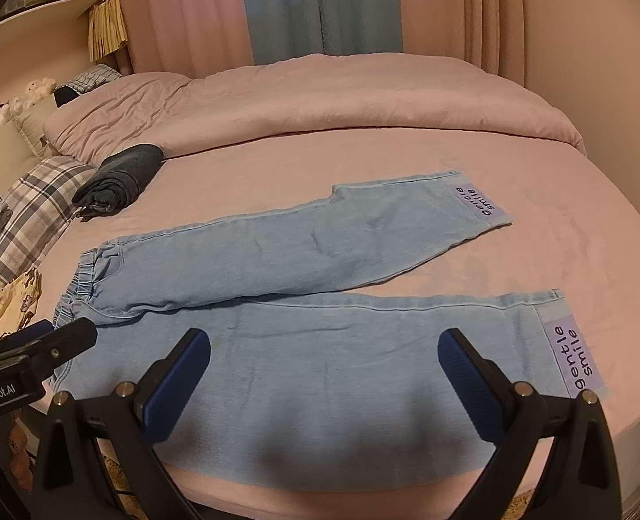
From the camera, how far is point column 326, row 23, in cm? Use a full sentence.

The range from the camera to point column 326, row 23 is 84.7 centimeters.

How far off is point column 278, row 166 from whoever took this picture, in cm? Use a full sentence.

In this image, the depth of point column 278, row 166 is roughly 46.5 centimeters.

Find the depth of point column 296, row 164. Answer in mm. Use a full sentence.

From the viewpoint of this photo, point column 296, row 164 is 462 millimeters away.

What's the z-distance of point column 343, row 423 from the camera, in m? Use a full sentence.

Looking through the camera, point column 343, row 423 is about 0.181 meters away.

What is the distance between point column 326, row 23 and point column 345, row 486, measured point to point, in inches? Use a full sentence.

As the crow flies, point column 326, row 23 to point column 345, row 486 is 54.1 inches.

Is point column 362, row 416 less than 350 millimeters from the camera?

yes

